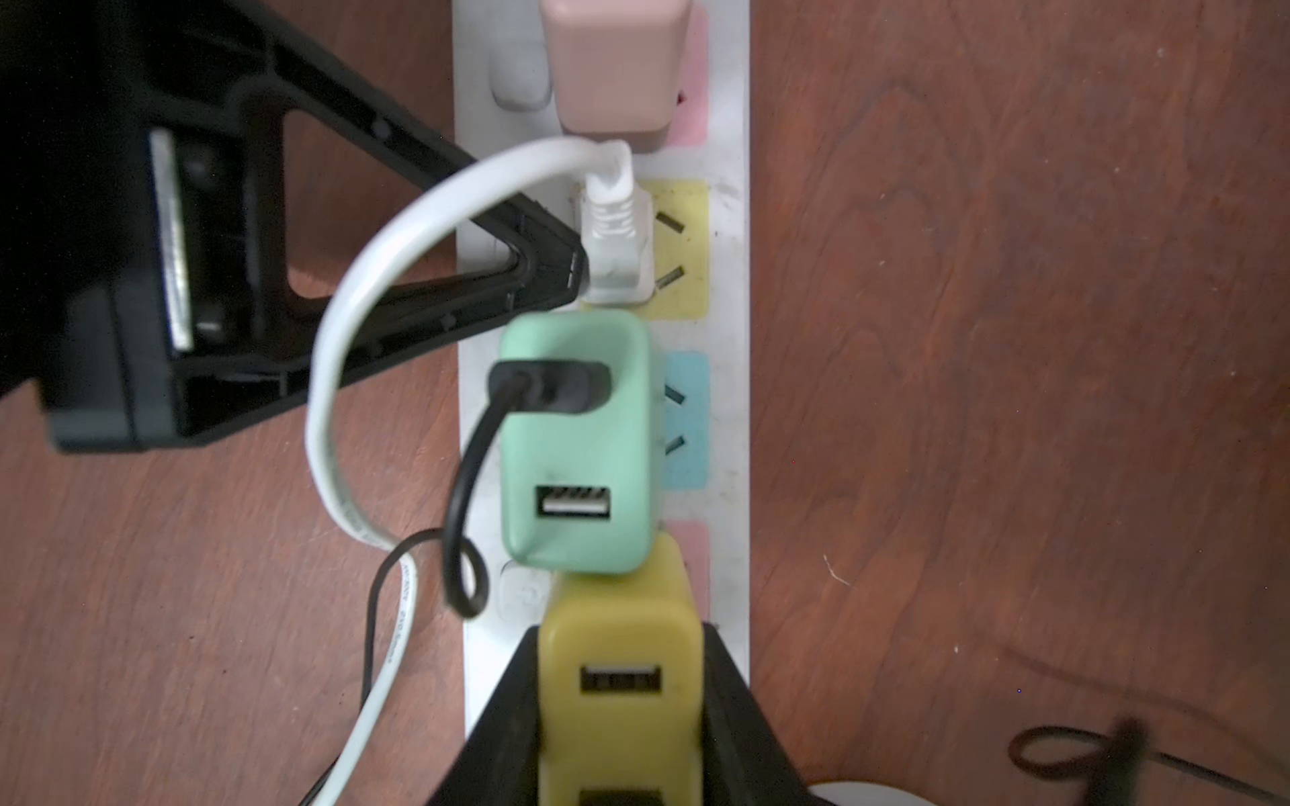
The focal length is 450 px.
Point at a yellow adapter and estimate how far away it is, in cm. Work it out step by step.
Location: (620, 636)
Opposite edges: (538, 668), (702, 668)
Size in pixels = 702 − 538 = 164 px
Physical size ≈ 2.5 cm
Depth = focal length × physical size ÷ size in pixels = 450 × 2.5 ÷ 164 = 6.9 cm
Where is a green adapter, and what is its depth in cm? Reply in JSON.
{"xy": [580, 463], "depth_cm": 7.1}
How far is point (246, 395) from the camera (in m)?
0.077
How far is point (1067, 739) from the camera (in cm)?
15.4
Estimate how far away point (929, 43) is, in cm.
14.6
